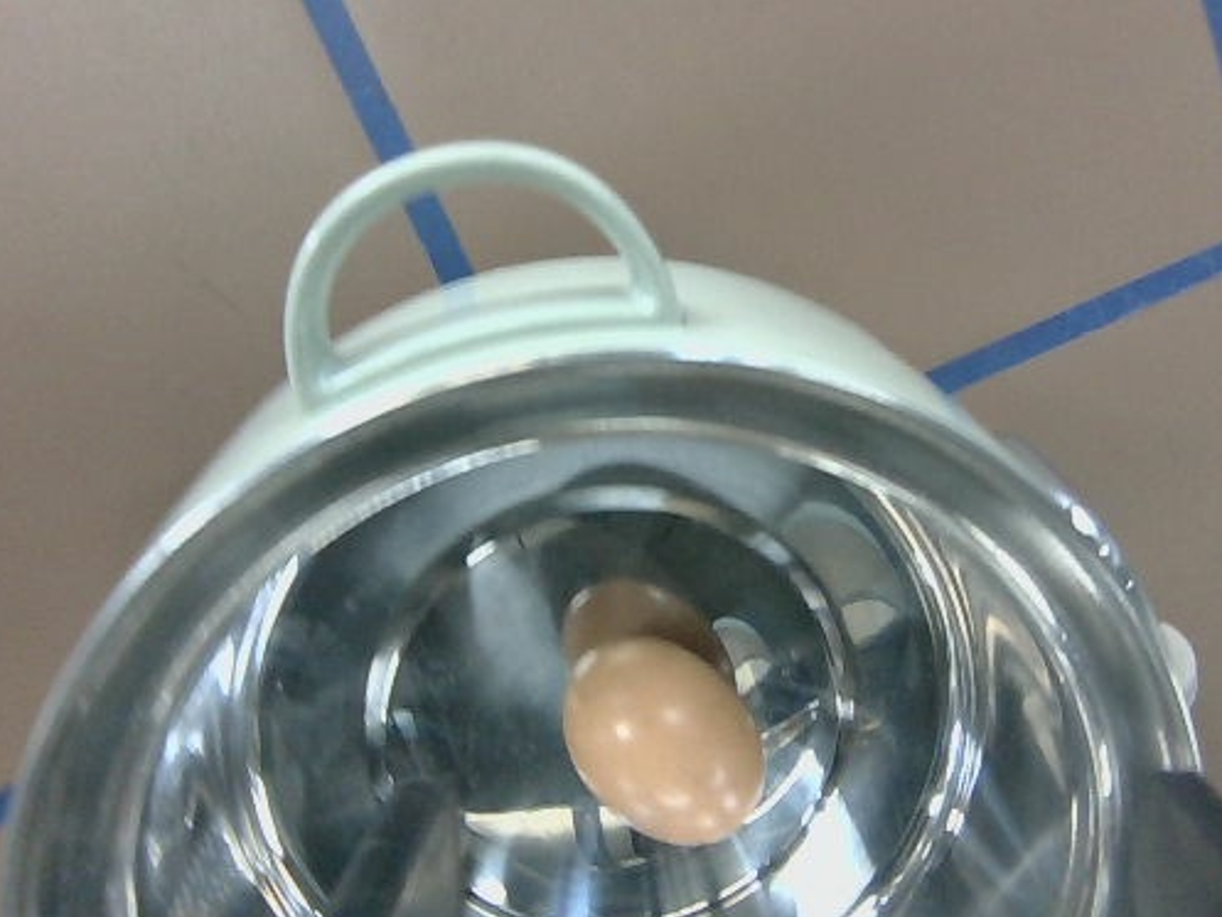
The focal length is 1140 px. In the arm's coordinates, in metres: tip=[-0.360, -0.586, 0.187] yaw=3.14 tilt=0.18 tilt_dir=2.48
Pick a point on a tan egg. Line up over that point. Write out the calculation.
Tan egg: at (660, 733)
Spot straight below the gripper: (674, 502)
Gap right in the image ≈ -0.009 m
Gap up in the image ≈ -0.043 m
Image right, in the arm's axes = (cos(yaw), sin(yaw)) = (cos(3.14), sin(3.14)) = (-1.000, 0.002)
Image up, in the arm's axes = (-sin(yaw), cos(yaw)) = (-0.002, -1.000)
Move = gap right * image right + gap up * image up = -0.009 * (-1.000, 0.002) + (-0.043) * (-0.002, -1.000) = (0.009, 0.043) m
New position = tip + move = (-0.360, -0.586) + (0.009, 0.043) = (-0.351, -0.543) m
Length of the move = sqrt(0.009^2 + 0.043^2) = 0.044 m
Lined up before moving (within 0.02 m)? 0.044 >= 0.02, so no
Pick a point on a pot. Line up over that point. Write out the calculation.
Pot: at (333, 625)
Spot straight below the gripper: (674, 502)
Gap right in the image ≈ -0.088 m
Gap up in the image ≈ -0.028 m
Image right, in the arm's axes = (cos(yaw), sin(yaw)) = (cos(3.14), sin(3.14)) = (-1.000, 0.002)
Image up, in the arm's axes = (-sin(yaw), cos(yaw)) = (-0.002, -1.000)
Move = gap right * image right + gap up * image up = -0.088 * (-1.000, 0.002) + (-0.028) * (-0.002, -1.000) = (0.088, 0.028) m
New position = tip + move = (-0.360, -0.586) + (0.088, 0.028) = (-0.272, -0.558) m
Length of the move = sqrt(0.088^2 + 0.028^2) = 0.092 m
Lined up before moving (within 0.02 m)? 0.092 >= 0.02, so no
